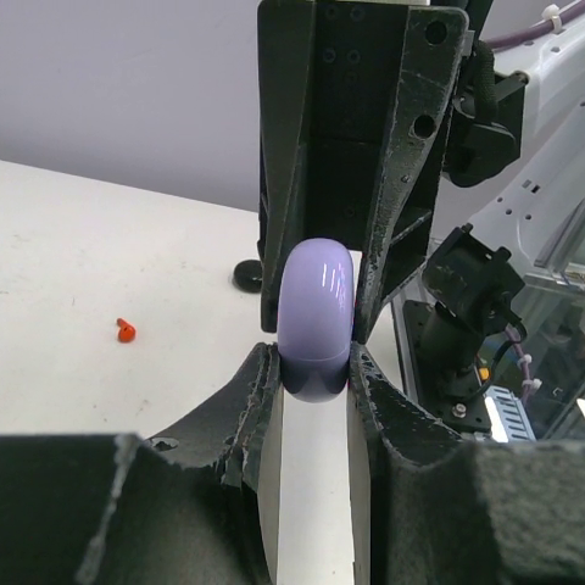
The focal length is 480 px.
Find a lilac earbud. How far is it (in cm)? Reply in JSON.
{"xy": [317, 287], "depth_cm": 12.6}
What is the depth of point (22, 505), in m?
0.032
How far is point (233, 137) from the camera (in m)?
0.716
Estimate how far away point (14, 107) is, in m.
0.701
